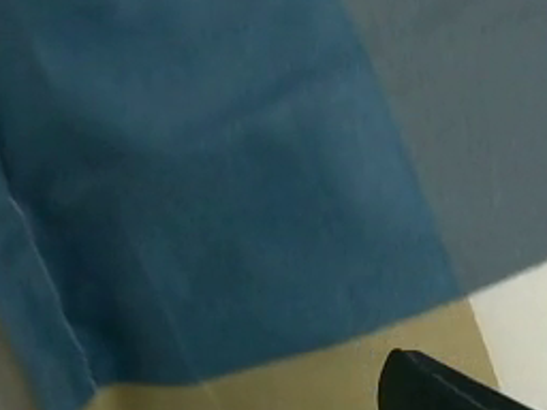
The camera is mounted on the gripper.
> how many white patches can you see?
Just one
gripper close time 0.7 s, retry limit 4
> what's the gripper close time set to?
0.7 s
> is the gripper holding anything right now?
Nothing visible in its grip
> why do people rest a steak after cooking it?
Resting lets the juices settle so less runs out when it's cut.
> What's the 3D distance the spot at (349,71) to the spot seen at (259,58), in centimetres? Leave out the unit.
2.1
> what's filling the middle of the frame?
It's a piece of fabric with large blocks of colour, mostly blue there.
